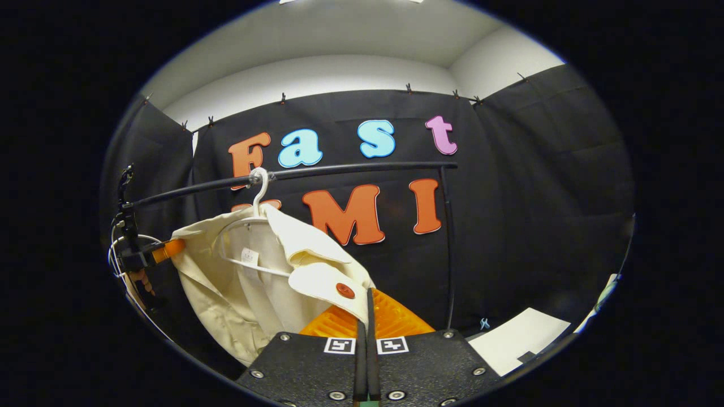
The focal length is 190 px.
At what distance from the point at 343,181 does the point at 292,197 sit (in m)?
0.279

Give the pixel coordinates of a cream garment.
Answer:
[237,282]

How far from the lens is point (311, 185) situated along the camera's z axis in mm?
880

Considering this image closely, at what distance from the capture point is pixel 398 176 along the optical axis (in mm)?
883

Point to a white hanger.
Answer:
(262, 268)

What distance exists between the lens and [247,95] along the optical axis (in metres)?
0.830

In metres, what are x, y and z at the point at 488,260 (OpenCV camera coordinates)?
(0.805, 0.386, 0.913)

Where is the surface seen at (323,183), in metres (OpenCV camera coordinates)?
(-0.199, -0.136, 0.880)

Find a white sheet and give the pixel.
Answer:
(517, 339)

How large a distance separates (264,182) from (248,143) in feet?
2.813

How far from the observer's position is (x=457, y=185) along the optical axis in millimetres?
914

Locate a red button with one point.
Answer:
(345, 290)

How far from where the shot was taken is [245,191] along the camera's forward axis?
839 mm

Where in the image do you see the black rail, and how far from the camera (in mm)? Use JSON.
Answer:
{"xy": [339, 170], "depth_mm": 317}

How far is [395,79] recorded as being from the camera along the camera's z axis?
102.7 centimetres

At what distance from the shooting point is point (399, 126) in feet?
2.914

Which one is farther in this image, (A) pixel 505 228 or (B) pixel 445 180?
(A) pixel 505 228

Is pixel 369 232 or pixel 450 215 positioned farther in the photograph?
pixel 369 232

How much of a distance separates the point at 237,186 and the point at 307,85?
1143 mm

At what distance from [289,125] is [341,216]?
0.667 m

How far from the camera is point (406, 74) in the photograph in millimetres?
1022
